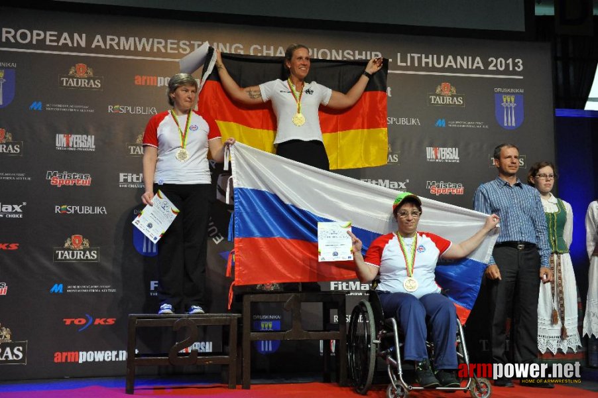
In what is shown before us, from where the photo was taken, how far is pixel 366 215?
14.1 ft

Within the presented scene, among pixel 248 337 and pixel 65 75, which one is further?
pixel 65 75

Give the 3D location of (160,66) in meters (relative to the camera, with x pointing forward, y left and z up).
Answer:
(5.15, 1.10, 1.05)

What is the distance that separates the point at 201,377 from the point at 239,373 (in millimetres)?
656

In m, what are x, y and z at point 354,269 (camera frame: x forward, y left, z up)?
(4.24, -0.36, -0.46)

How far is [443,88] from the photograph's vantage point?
5527 millimetres

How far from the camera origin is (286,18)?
5.36 meters

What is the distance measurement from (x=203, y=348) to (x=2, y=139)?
2168 millimetres

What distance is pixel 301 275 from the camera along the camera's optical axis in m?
4.20

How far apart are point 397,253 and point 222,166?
1.75 meters

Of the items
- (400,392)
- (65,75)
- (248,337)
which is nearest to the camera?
(400,392)

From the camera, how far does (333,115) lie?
497 cm

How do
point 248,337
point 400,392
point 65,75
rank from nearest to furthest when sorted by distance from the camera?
point 400,392
point 248,337
point 65,75

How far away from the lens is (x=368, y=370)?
3746mm

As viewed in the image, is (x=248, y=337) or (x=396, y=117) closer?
(x=248, y=337)

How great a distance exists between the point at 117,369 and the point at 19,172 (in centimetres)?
164

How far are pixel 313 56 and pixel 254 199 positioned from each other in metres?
1.70

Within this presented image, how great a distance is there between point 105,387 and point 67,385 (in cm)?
32

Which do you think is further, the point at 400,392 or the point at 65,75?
the point at 65,75

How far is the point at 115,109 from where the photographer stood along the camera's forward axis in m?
5.05

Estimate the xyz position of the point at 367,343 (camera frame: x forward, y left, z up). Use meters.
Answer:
(3.76, -0.40, -0.83)

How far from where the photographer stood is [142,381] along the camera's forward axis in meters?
4.52

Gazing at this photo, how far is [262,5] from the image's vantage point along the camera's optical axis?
224 inches
